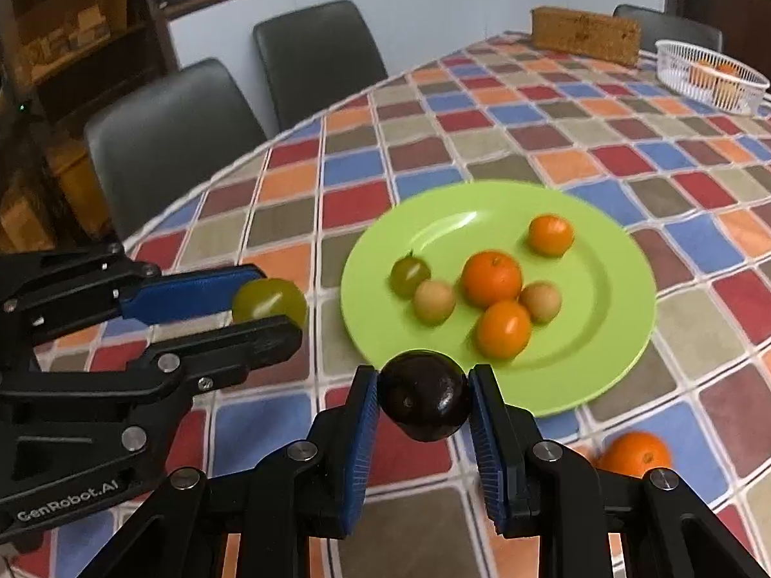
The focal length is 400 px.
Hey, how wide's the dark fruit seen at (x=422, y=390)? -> 2.9 centimetres
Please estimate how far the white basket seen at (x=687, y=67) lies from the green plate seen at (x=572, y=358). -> 68.6 centimetres
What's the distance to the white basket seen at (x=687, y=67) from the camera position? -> 55.8 centimetres
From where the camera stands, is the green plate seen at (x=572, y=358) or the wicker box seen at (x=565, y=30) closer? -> the green plate
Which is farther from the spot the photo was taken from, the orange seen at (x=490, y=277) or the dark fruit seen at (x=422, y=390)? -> the orange
